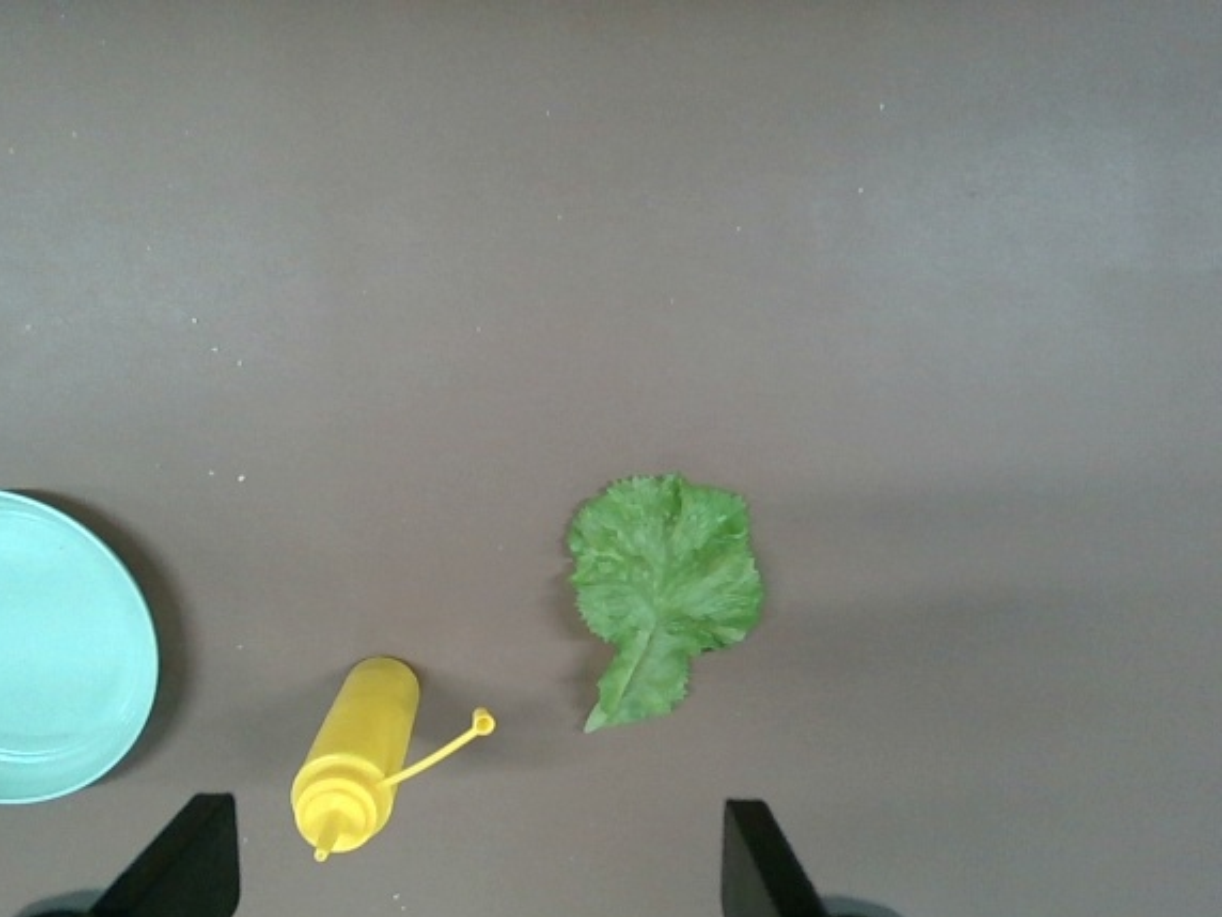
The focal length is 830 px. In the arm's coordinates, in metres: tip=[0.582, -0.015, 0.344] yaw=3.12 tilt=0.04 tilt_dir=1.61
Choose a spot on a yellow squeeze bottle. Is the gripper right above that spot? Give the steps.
Yellow squeeze bottle: pixel (351, 774)
Where the gripper would land: (518, 525)
Error right in the image ≈ -0.078 m
Error up in the image ≈ -0.093 m
Image right, in the arm's axes = (cos(yaw), sin(yaw)) = (cos(3.12), sin(3.12)) = (-1.000, 0.022)
Image up, in the arm's axes = (-sin(yaw), cos(yaw)) = (-0.022, -1.000)
Move = error right × image right + error up × image up = -0.078 × (-1.000, 0.022) + (-0.093) × (-0.022, -1.000) = (0.080, 0.091) m
Goal = tip + move = (0.582, -0.015) + (0.080, 0.091) = (0.662, 0.076) m
Length of the move = √(0.080² + 0.091²) = 0.121 m
Lined up (within 0.02 m)? 0.121 ≥ 0.02, so no
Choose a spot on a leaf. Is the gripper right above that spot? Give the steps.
Leaf: pixel (663, 578)
Where the gripper would land: (518, 525)
Error right in the image ≈ 0.087 m
Error up in the image ≈ -0.032 m
Image right, in the arm's axes = (cos(yaw), sin(yaw)) = (cos(3.12), sin(3.12)) = (-1.000, 0.022)
Image up, in the arm's axes = (-sin(yaw), cos(yaw)) = (-0.022, -1.000)
Move = error right × image right + error up × image up = 0.087 × (-1.000, 0.022) + (-0.032) × (-0.022, -1.000) = (-0.086, 0.034) m
Goal = tip + move = (0.582, -0.015) + (-0.086, 0.034) = (0.496, 0.019) m
Length of the move = √((-0.086)² + 0.034²) = 0.092 m
Lined up (within 0.02 m)? 0.092 ≥ 0.02, so no
